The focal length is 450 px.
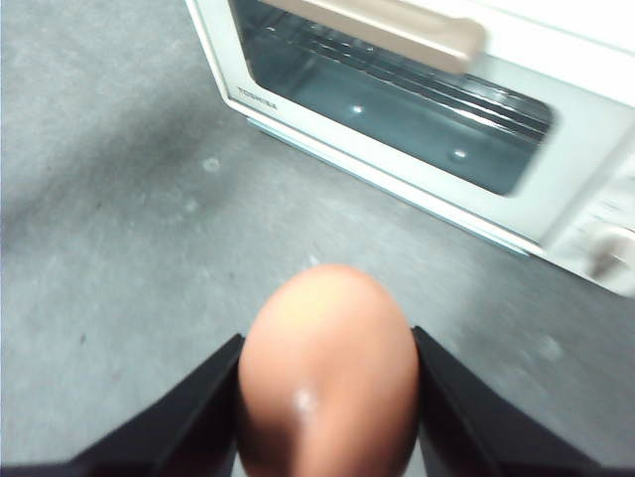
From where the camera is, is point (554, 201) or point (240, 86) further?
point (240, 86)

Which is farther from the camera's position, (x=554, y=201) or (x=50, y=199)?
(x=50, y=199)

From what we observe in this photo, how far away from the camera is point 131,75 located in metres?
0.475

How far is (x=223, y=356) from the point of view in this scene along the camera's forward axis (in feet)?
0.342

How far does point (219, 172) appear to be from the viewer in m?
0.412

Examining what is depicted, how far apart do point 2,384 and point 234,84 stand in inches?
11.63

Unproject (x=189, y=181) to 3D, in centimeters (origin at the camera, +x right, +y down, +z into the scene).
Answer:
(-12.5, -5.1, 40.9)

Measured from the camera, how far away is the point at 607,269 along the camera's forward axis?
274mm

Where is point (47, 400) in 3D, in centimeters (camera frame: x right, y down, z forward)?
(-20.4, 12.0, 32.8)

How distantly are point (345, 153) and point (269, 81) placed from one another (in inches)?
3.49

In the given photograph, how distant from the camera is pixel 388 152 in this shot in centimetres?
33.6

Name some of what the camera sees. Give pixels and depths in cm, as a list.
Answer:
- oven [417,119]: 39.8 cm
- egg [329,374]: 8.4 cm

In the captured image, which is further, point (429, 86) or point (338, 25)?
point (429, 86)

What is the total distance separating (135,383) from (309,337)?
29.1cm

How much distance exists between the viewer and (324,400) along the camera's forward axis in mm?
82

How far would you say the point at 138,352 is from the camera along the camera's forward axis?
0.341 metres

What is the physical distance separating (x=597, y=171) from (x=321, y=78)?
26.6 centimetres

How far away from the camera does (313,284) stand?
101 millimetres
